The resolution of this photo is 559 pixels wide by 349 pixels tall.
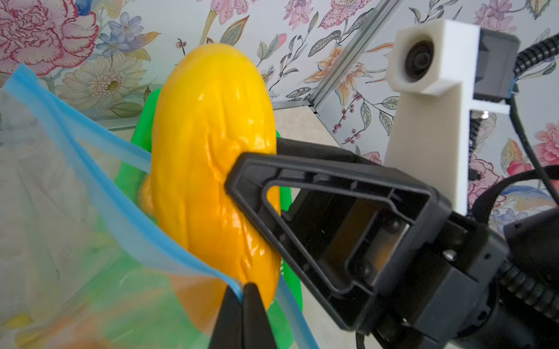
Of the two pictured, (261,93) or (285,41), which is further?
(285,41)

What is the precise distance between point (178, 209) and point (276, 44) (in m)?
0.596

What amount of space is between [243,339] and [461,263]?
8.8cm

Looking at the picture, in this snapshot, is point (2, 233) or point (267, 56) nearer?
point (2, 233)

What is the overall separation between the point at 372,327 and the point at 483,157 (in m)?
0.728

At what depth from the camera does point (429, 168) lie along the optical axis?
0.142 meters

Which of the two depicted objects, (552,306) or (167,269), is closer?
(167,269)

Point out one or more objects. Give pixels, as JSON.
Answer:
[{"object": "blue zipper strip", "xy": [90, 176]}]

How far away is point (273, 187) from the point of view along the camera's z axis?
0.392 feet

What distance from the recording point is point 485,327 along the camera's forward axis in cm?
15.4

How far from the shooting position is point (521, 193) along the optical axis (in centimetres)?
68.4

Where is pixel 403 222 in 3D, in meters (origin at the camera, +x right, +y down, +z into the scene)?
(0.046, 0.016, 0.117)

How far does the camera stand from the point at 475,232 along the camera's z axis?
0.387 feet

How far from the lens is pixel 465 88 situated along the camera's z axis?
128mm

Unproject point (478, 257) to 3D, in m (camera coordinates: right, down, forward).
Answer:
(0.070, 0.027, 0.115)

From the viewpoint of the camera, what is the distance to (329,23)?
680mm

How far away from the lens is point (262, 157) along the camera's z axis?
0.354 ft

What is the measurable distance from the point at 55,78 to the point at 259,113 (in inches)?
17.15
